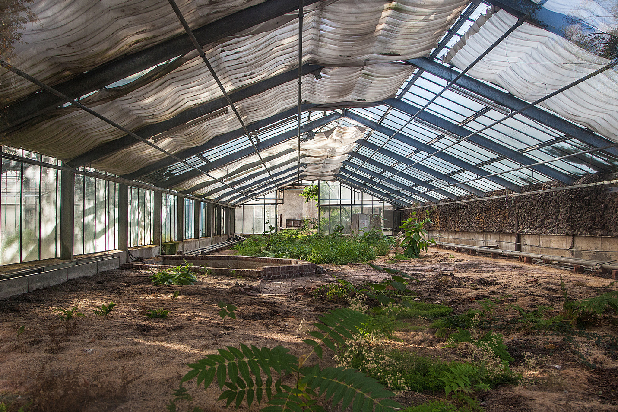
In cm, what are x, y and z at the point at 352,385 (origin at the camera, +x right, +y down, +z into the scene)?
(25, 106, 205)

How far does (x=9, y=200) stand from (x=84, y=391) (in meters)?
7.23

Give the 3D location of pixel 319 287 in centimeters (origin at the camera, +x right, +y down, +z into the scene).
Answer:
(25, 195, 838)

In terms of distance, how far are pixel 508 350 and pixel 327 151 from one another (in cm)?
1453

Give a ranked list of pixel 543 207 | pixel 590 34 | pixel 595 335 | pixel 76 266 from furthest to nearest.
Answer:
pixel 543 207, pixel 76 266, pixel 595 335, pixel 590 34

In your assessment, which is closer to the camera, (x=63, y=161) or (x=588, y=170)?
(x=63, y=161)

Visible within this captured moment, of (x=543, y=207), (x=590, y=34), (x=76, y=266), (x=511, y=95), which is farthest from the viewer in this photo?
(x=543, y=207)

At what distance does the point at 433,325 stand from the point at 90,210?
11.2 metres

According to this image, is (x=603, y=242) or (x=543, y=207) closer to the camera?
(x=603, y=242)

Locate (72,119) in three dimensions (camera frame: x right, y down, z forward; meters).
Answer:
(-5.02, -1.82, 7.33)

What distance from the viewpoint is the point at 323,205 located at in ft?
118

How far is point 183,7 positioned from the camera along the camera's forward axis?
5.40 meters

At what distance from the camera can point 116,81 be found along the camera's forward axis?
628 centimetres

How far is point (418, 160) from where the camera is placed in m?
21.7

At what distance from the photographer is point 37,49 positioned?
4681 millimetres

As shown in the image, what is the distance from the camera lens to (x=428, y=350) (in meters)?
4.26

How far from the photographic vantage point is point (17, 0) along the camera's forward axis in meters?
2.12

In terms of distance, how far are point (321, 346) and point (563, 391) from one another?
2.33 metres

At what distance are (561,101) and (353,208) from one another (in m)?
26.6

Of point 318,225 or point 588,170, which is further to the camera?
point 318,225

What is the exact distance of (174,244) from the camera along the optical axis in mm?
17648

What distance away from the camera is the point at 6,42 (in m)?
2.26

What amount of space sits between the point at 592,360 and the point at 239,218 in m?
34.3
